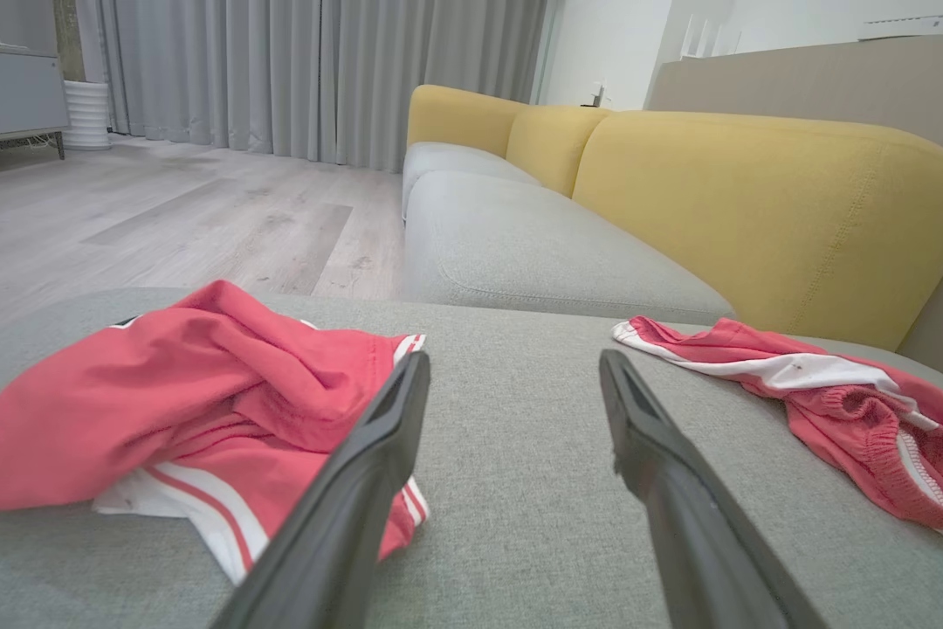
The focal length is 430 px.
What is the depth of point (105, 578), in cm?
15.2
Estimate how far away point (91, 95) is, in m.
2.210
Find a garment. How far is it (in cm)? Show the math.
Location: (876, 420)
Endpoints: (830, 463), (891, 367)
Apparent size = √((891 - 830)² + (463 - 367)²) = 114 px
Physical size ≈ 7.8 cm
Distance = focal length × physical size / apparent size = 430 × 7.8 / 114 = 29.4 cm
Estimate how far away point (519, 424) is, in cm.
26.9
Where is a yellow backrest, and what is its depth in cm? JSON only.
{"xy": [810, 210], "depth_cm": 69.0}
